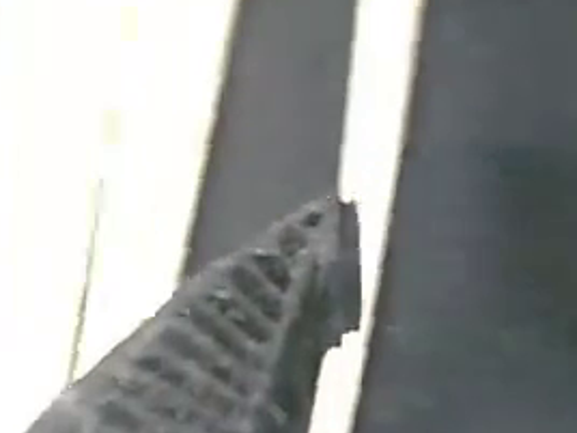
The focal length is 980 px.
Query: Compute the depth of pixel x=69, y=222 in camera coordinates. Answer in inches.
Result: 6.6
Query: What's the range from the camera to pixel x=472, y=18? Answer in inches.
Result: 6.1
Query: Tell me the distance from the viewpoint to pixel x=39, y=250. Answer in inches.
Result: 6.7
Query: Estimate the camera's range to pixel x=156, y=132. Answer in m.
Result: 0.163
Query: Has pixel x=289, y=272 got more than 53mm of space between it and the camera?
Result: yes
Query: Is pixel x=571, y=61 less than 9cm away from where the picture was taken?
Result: no
